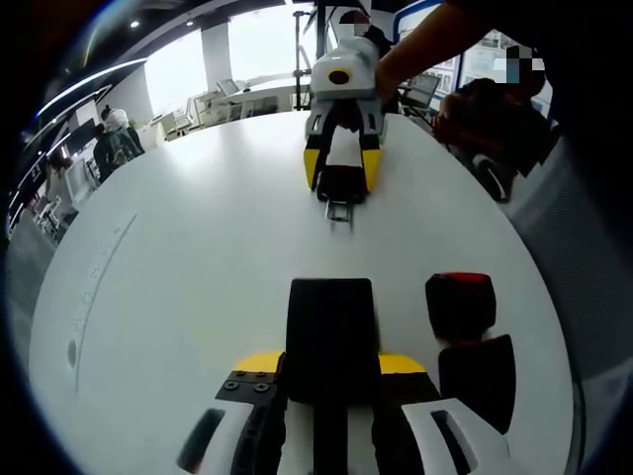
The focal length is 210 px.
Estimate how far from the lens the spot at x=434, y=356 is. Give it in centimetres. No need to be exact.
About 12 cm from the camera.

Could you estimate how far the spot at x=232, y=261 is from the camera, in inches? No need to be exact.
Approximately 7 in.

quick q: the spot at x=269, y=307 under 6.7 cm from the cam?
No

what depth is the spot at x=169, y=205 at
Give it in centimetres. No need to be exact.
Looks like 24 cm.

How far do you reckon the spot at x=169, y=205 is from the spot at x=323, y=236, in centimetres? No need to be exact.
Around 24 cm, point to point.

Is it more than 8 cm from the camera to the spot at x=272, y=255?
Yes

